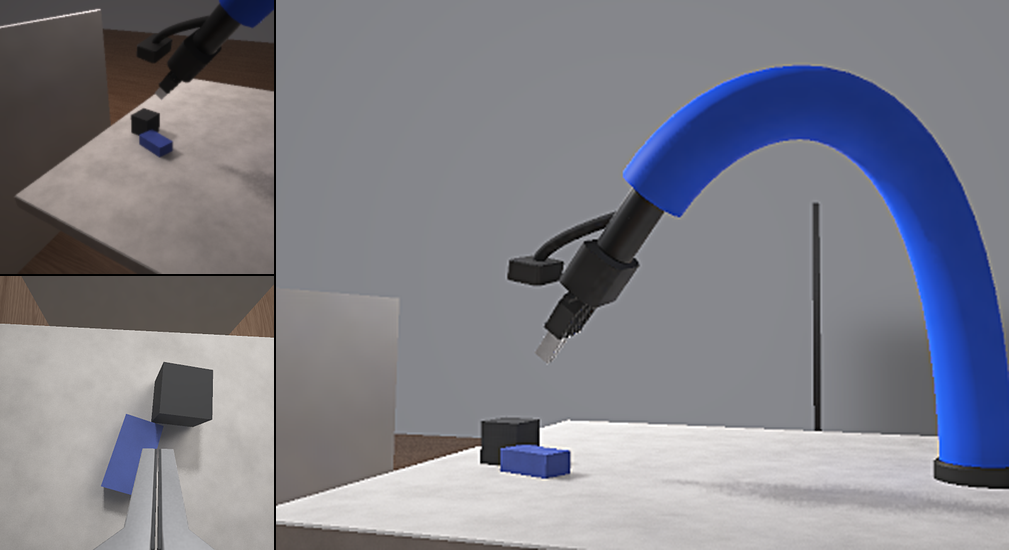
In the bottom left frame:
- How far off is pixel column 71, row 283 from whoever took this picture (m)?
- Approximately 0.592 m
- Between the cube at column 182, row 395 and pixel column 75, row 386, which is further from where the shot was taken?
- Pixel column 75, row 386
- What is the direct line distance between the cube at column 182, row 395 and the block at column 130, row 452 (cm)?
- Approximately 7.3 cm
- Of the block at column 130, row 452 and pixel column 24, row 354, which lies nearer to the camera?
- The block at column 130, row 452
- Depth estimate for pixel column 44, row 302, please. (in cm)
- Approximately 66.5 cm
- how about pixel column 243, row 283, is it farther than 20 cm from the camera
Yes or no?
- Yes
